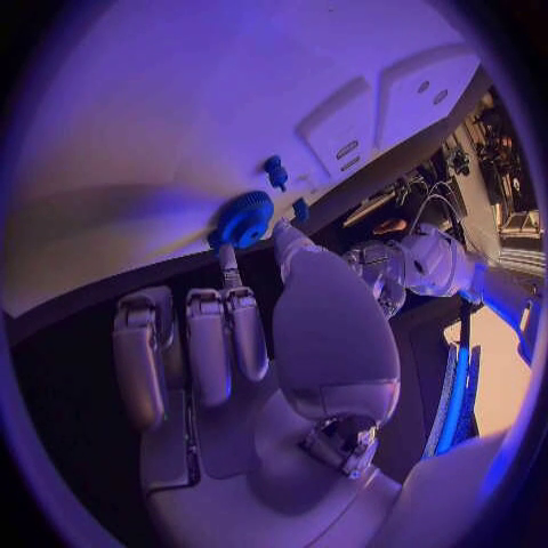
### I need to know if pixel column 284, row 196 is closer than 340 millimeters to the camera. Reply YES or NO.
YES

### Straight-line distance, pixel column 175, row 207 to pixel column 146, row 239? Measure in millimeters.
I'd say 37 millimeters.

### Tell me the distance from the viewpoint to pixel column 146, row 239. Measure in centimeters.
Approximately 9.8 centimeters.

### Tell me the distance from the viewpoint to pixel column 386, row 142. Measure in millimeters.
About 125 millimeters.

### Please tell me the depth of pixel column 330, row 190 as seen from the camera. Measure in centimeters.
Roughly 22.6 centimeters from the viewpoint.

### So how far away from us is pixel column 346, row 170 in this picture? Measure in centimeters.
Approximately 15.8 centimeters.

